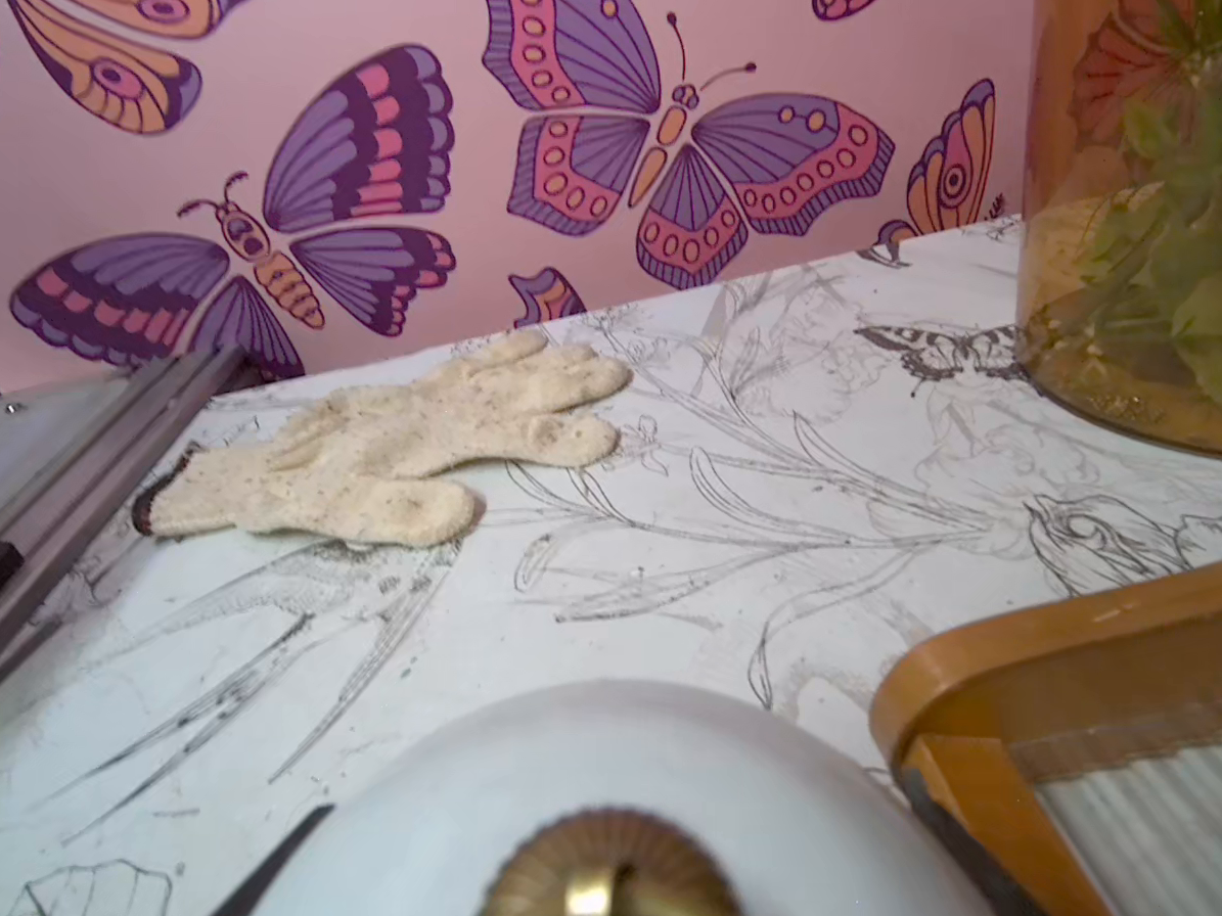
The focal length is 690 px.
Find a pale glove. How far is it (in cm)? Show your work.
Position in the image: (337, 476)
Endpoints: (180, 534), (608, 395)
Span in the image = √((608 - 180)² + (534 - 395)²) = 450 px
Physical span ≈ 19.5 cm
Distance = focal length · physical span / span in the image = 690 · 19.5 / 450 = 29.9 cm
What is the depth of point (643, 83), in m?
0.441
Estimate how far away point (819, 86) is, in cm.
45.4
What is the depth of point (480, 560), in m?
0.249
